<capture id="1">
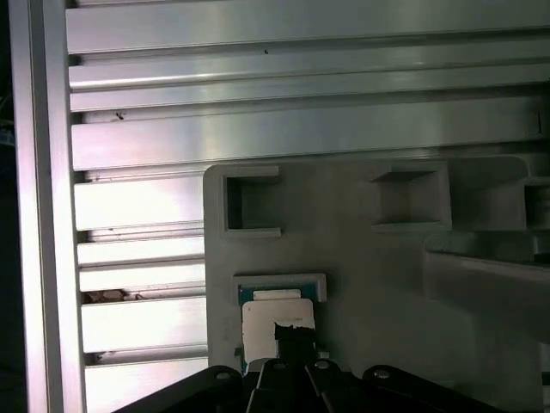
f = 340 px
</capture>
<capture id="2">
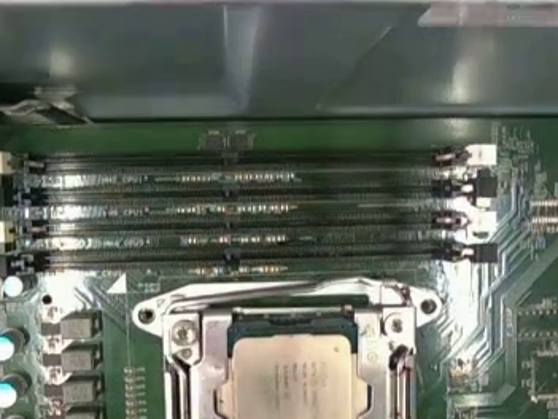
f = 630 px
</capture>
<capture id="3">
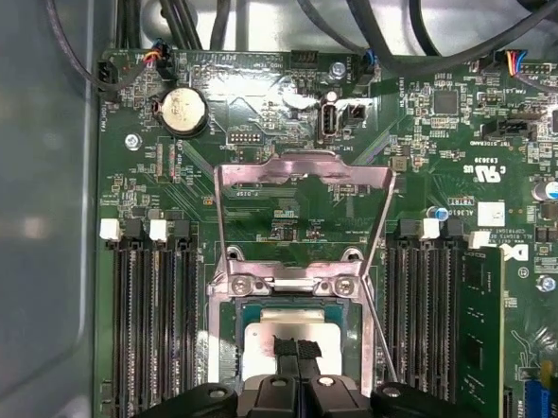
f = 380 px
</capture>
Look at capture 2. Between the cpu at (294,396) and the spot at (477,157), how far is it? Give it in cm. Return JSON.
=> {"value_cm": 9.6}
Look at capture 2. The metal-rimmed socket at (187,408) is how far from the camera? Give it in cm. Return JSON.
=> {"value_cm": 20.4}
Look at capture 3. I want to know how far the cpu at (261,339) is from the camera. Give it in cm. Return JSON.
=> {"value_cm": 16.5}
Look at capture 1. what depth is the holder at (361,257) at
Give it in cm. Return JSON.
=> {"value_cm": 21.9}
